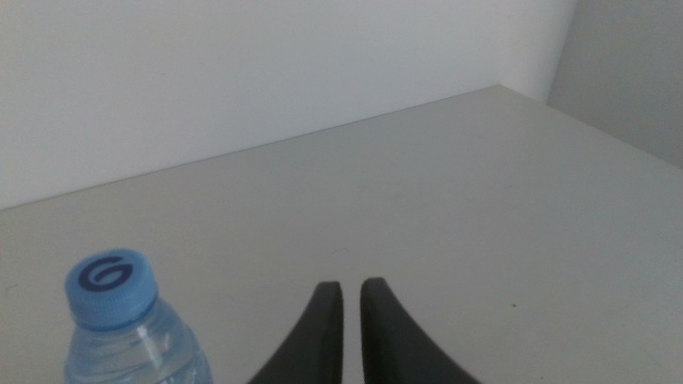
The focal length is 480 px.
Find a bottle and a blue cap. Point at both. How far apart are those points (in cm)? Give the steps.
Bottle: pixel (133, 341), depth ≈ 19.4 cm
Blue cap: pixel (110, 286), depth ≈ 17.4 cm
Offset across the image ≈ 2.6 cm
Depth offset = 19.4 - 17.4 = 2.0 cm
Total distance = √(offset across the image² + depth offset²) = √(2.6² + 2.0²) = 3.3 cm
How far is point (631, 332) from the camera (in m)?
0.387
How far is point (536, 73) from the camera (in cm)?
87.1
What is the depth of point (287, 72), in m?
0.569
